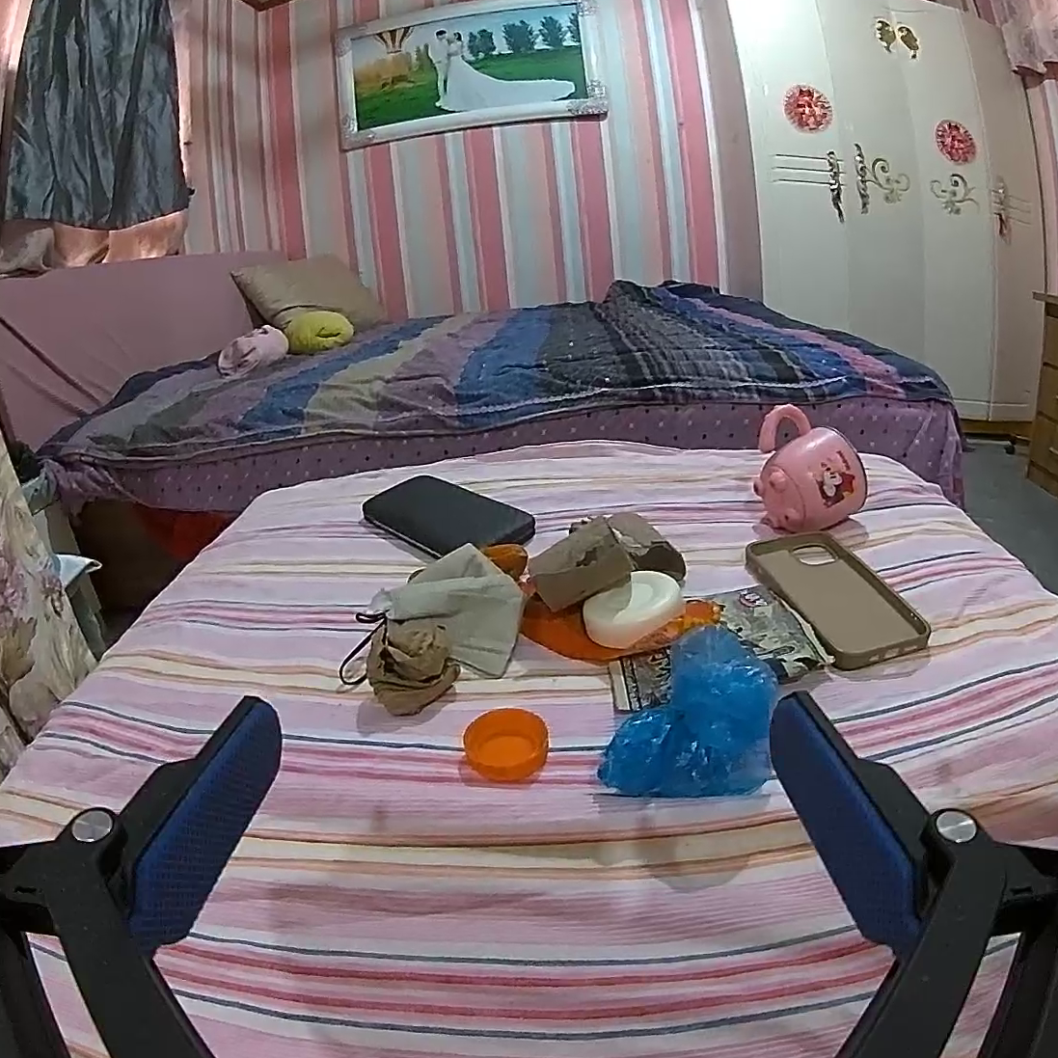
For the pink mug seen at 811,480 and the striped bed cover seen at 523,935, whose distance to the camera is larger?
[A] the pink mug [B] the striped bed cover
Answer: [A] the pink mug
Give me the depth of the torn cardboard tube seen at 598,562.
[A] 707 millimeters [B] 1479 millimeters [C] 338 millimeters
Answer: [C] 338 millimeters
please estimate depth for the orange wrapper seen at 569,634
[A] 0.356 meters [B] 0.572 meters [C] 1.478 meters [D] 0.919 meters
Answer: [A] 0.356 meters
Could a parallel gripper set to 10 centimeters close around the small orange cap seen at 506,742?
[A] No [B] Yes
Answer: [B] Yes
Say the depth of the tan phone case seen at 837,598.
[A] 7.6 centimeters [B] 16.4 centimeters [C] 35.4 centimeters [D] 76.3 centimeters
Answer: [C] 35.4 centimeters
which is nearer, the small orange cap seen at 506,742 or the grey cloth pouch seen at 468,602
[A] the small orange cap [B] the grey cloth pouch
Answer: [A] the small orange cap
